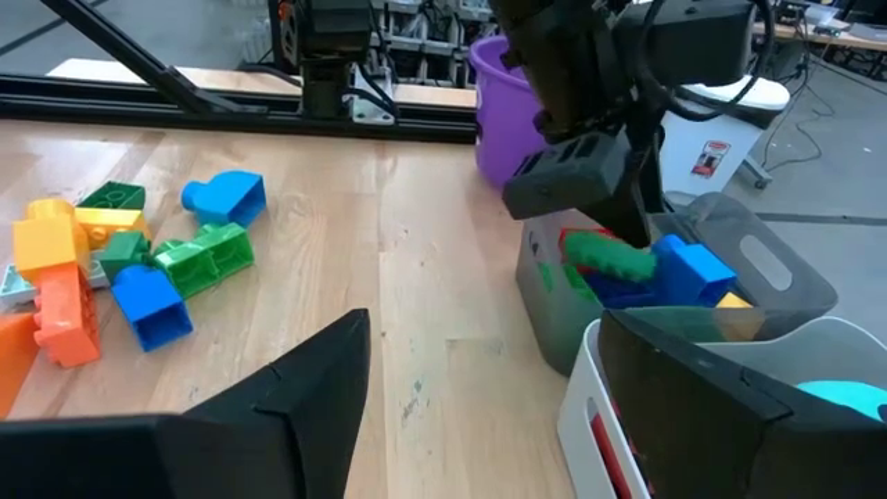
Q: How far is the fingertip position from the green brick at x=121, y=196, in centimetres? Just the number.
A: 39.1
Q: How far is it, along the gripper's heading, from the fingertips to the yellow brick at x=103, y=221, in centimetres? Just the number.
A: 22.3
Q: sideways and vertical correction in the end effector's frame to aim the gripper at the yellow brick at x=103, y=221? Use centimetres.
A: left 26.6; down 3.9
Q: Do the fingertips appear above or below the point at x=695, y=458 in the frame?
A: above
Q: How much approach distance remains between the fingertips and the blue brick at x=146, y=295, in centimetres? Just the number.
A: 16.1
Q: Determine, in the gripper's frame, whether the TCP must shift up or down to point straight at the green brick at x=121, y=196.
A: down
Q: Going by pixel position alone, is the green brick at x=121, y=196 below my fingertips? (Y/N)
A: N
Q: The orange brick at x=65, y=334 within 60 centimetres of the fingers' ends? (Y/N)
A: Y
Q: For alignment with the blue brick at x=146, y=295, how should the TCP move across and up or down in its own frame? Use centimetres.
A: left 20.2; down 7.1
